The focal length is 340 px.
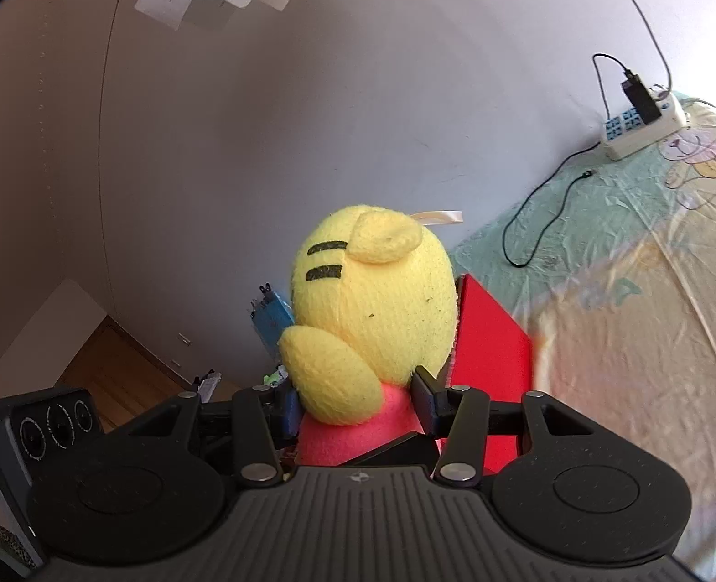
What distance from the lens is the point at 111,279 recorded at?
1.727 metres

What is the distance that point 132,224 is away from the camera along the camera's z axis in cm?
120.6

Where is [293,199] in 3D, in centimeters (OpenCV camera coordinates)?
(-16.7, -23.7, 84.9)

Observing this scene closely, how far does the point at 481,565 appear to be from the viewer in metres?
0.034

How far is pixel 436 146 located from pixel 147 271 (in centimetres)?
145.2

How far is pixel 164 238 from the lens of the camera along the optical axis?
3.898 ft

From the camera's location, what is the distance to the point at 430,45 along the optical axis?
490 mm

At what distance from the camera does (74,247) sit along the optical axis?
169.1cm

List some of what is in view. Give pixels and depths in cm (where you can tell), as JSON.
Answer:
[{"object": "red box", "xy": [490, 341], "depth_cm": 31.8}, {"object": "black cable", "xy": [506, 231]}, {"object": "bed", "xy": [633, 314], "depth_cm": 26.0}, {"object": "yellow plush", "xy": [373, 309], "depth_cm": 12.0}, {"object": "wall", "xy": [268, 131], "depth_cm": 73.1}, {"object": "power strip", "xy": [642, 127]}]

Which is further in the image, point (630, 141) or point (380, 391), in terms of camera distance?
point (630, 141)

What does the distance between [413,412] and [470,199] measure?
64.6cm

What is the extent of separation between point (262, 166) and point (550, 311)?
0.736 meters

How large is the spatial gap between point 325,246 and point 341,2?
62.9cm

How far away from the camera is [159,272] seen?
1.389 meters

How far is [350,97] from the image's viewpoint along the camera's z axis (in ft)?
2.020

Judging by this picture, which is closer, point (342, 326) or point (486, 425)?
point (486, 425)

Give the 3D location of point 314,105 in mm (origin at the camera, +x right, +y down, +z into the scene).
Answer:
(-93, -399, 650)

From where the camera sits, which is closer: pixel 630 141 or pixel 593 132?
pixel 630 141
